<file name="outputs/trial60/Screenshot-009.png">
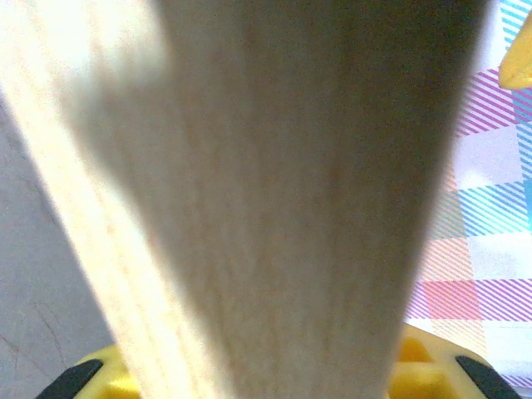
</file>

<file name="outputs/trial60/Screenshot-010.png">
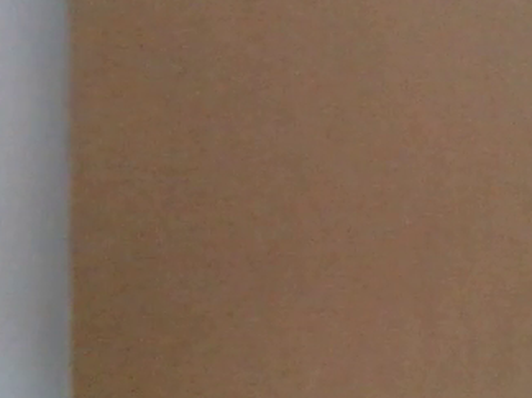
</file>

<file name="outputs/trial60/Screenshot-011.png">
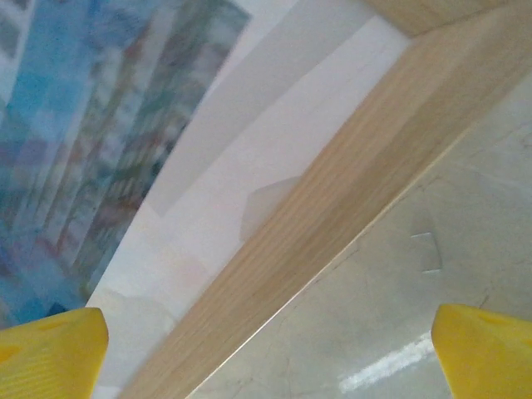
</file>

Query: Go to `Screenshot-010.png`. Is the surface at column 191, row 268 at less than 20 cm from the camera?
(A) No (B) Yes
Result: B
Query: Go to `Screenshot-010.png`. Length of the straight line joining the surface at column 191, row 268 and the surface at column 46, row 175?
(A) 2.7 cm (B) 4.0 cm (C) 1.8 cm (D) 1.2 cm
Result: B
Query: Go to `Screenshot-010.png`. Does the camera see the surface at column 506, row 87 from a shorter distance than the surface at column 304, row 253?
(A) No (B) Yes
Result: A
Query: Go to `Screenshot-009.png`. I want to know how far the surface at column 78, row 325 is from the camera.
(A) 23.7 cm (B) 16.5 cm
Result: B
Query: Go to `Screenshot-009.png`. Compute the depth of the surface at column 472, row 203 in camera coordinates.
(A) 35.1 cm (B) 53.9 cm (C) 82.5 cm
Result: B
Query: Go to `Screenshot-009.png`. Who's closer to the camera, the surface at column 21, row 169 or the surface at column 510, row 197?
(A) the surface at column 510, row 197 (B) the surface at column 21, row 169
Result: B
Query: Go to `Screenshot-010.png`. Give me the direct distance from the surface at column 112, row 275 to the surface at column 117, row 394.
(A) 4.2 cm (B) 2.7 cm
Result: B
